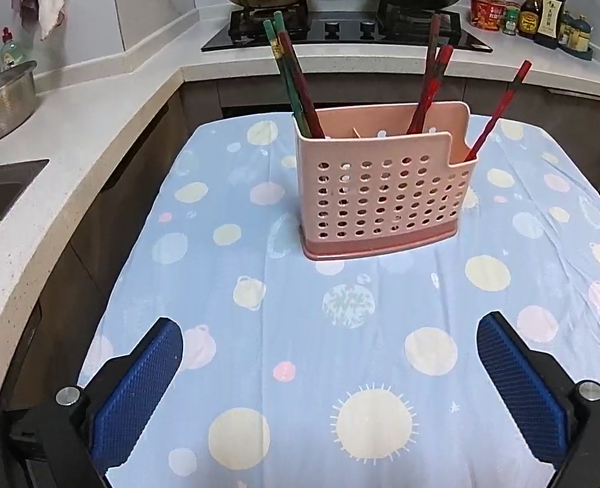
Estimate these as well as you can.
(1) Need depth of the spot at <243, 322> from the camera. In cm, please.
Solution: 34.1
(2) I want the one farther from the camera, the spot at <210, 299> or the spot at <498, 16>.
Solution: spot at <498, 16>
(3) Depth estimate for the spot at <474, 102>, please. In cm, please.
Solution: 77.5
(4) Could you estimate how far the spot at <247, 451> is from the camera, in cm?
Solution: 25.5
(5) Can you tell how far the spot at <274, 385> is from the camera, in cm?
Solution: 29.6
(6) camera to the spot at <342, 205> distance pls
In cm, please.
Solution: 34.4
